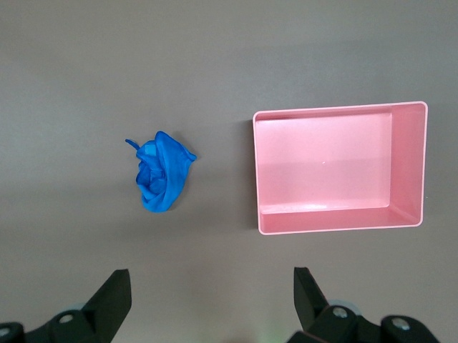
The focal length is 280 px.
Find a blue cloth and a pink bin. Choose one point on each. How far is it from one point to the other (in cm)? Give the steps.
Blue cloth: at (164, 157), depth ≈ 59.7 cm
Pink bin: at (339, 168), depth ≈ 62.2 cm
Gap across the image ≈ 38.7 cm
Depth gap = 62.2 - 59.7 = 2.5 cm
Straight-line distance = √(gap across the image² + depth gap²) = √(38.7² + 2.5²) = 38.8 cm
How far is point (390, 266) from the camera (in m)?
0.660
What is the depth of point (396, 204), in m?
0.609
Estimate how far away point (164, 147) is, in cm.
59.8
